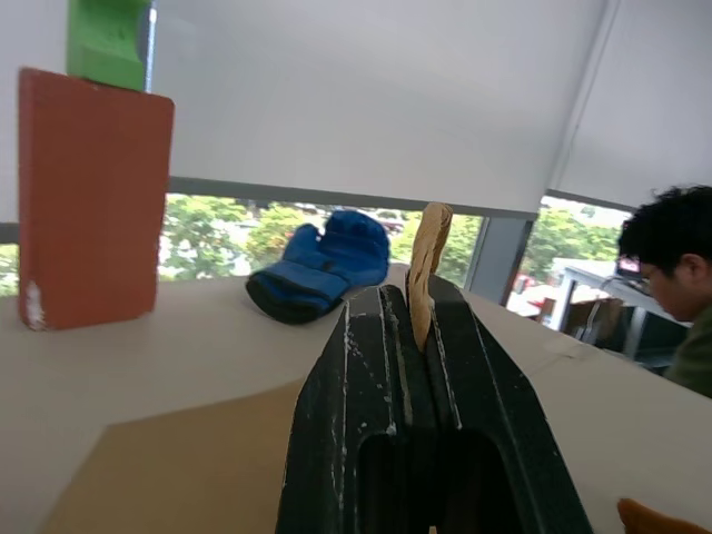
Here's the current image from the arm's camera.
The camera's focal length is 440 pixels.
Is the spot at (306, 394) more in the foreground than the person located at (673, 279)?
yes
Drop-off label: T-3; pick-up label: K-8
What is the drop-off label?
The drop-off label is T-3.
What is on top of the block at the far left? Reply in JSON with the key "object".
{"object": "green block"}
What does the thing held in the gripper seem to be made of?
It seems to be made of wood.
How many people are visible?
There is one person visible.
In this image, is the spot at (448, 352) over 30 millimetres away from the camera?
yes
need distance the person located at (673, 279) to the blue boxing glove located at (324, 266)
726 millimetres
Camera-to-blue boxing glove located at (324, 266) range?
600 millimetres
